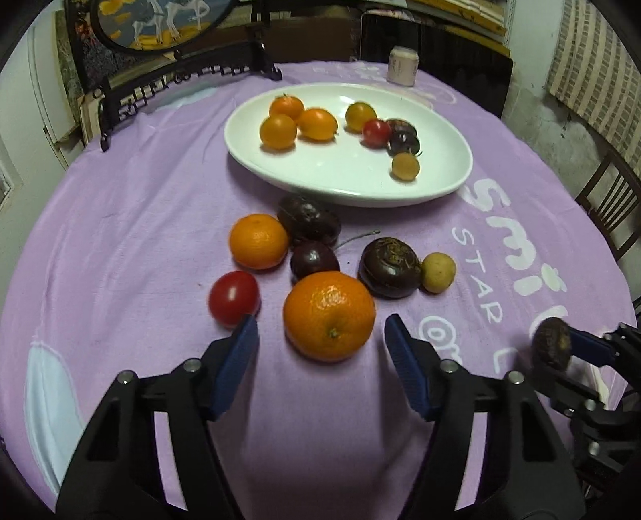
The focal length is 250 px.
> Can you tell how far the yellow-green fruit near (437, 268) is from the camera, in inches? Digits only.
5.5
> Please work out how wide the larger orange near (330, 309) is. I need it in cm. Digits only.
4.3
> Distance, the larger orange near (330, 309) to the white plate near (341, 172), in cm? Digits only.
14.4
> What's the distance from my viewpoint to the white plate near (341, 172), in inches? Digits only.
8.3
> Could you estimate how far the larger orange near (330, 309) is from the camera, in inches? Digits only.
4.1
